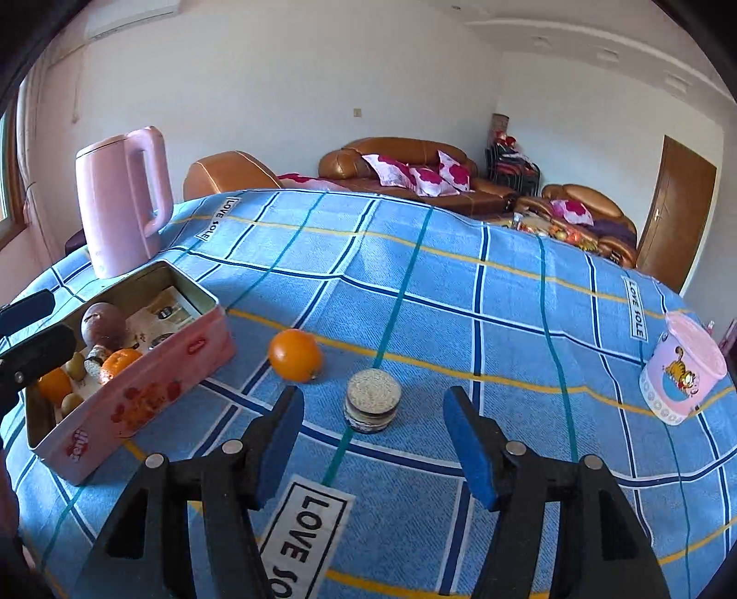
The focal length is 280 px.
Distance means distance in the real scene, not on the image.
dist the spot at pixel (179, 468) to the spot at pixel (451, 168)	3.13 meters
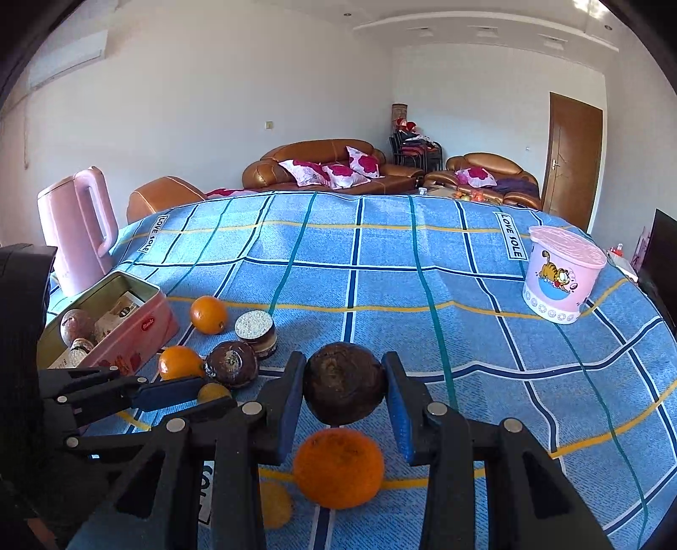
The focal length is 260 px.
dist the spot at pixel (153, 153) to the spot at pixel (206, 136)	0.54 meters
